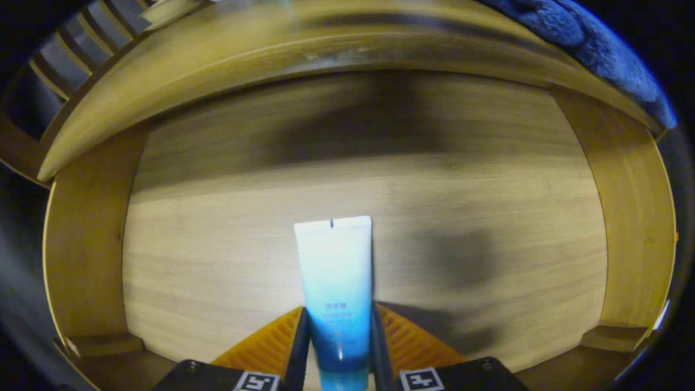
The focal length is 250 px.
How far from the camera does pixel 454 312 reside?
14.3 cm

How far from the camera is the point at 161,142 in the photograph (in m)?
0.212

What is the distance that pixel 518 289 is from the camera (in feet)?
0.473

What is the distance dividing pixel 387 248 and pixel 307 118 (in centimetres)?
14.0

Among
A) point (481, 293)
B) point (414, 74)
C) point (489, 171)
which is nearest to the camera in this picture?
point (481, 293)

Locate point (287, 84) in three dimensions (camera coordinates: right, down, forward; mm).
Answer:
(-59, -130, 220)

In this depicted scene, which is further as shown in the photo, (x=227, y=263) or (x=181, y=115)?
(x=181, y=115)

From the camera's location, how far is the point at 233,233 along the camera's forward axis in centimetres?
17.2

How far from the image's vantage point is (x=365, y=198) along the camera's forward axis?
0.175 meters

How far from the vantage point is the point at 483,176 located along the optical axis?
17.7 cm

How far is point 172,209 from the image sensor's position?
18.3 centimetres

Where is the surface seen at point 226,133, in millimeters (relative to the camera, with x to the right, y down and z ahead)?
(-113, -70, 206)

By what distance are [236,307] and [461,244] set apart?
0.175 meters

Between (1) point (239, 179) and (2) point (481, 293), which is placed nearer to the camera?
(2) point (481, 293)

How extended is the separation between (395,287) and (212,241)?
0.472ft

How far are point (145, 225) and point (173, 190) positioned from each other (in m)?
0.053

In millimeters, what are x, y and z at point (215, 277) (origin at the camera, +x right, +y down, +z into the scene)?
(-102, 70, 160)

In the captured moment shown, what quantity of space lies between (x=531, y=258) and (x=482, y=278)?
0.053m

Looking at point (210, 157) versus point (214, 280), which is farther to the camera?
point (210, 157)

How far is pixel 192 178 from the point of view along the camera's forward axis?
0.630 feet

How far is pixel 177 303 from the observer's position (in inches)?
6.00

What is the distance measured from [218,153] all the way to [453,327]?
0.252 metres

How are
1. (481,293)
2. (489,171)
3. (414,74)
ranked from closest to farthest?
(481,293)
(489,171)
(414,74)
